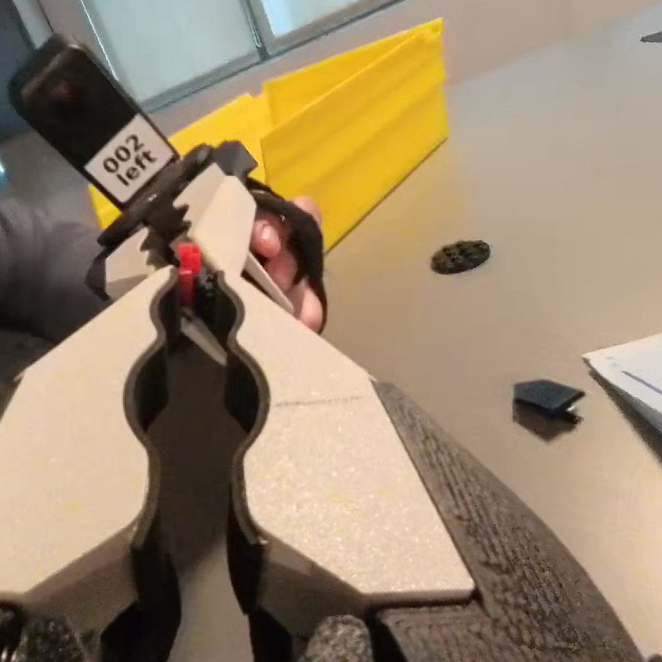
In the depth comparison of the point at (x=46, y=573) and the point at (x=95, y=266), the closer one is the point at (x=46, y=573).
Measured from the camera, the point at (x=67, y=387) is 8.7 cm away.
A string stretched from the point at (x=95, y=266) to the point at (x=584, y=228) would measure 26.3 cm.
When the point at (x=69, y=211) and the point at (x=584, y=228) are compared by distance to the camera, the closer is the point at (x=584, y=228).
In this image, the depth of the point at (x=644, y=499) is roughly 19.2 cm.
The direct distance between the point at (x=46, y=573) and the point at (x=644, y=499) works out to 17.9 cm.
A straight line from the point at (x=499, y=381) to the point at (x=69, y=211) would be 282.7 cm long.
